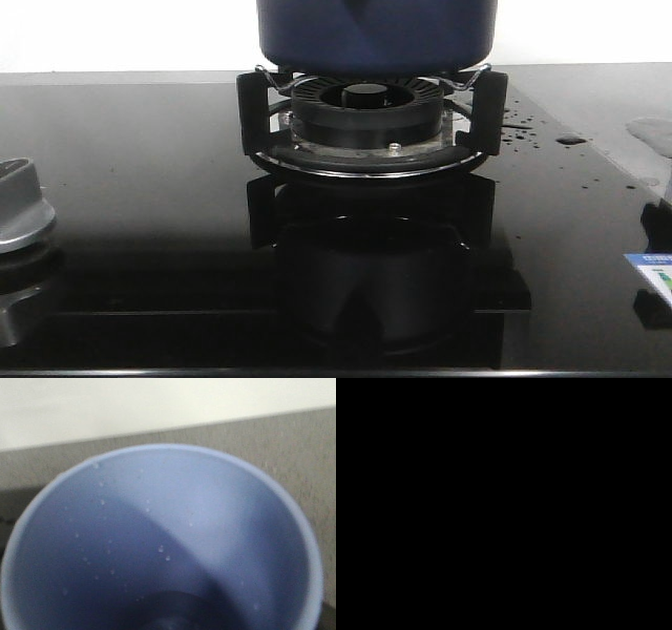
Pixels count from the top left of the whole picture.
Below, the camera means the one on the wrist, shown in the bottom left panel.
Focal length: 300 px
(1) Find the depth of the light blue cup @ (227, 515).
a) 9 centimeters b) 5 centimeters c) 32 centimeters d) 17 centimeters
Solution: a
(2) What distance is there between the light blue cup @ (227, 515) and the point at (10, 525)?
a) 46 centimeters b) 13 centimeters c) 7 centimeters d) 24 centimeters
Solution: d
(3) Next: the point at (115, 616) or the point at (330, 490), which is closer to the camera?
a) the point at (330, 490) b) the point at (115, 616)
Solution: b
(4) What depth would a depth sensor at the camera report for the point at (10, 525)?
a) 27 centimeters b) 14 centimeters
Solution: a
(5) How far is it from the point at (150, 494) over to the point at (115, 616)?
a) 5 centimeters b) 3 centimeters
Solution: a
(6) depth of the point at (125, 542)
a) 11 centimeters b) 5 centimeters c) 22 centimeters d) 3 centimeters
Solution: a
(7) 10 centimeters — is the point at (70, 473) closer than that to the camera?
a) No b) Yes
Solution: b
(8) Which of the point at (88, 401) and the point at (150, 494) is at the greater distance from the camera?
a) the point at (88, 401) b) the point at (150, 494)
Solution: a
